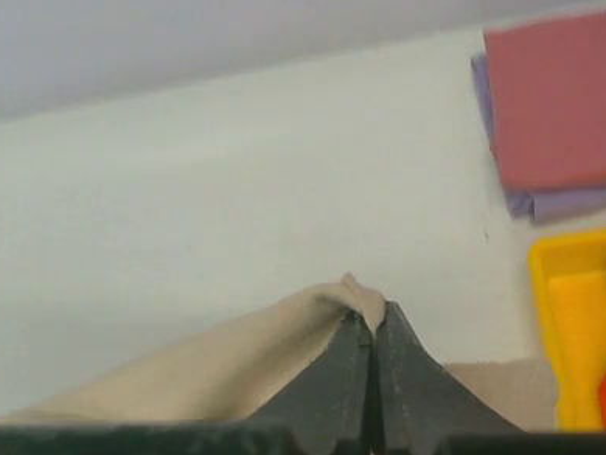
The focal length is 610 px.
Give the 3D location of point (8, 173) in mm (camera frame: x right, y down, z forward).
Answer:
(-397, -73, 878)

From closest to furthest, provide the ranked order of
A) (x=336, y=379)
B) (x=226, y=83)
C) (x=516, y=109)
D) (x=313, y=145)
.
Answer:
(x=336, y=379) < (x=516, y=109) < (x=313, y=145) < (x=226, y=83)

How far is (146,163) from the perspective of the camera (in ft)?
2.616

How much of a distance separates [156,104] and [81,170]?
129 mm

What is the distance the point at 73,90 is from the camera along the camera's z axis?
2.952 feet

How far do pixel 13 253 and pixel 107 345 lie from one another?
211 millimetres

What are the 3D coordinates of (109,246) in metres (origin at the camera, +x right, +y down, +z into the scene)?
(-0.227, 0.023, 0.750)

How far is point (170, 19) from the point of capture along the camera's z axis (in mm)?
774

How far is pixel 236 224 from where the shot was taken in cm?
70.2

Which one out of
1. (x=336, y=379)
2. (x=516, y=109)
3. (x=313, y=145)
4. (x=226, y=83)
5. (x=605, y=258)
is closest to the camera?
(x=336, y=379)

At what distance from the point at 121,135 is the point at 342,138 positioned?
311 mm

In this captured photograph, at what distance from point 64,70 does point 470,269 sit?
2.024ft

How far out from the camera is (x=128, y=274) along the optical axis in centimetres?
71.9

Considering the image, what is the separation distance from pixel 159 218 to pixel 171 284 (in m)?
0.095

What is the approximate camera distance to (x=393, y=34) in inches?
30.01

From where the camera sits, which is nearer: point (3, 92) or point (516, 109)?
point (516, 109)

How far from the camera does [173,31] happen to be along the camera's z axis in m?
0.791

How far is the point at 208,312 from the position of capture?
25.87 inches

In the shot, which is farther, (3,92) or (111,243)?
(3,92)

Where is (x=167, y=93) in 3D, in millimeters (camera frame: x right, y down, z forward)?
(-181, -180, 851)

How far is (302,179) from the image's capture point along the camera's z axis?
27.62 inches

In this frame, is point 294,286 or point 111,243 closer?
point 294,286

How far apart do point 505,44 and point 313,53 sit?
0.868 feet
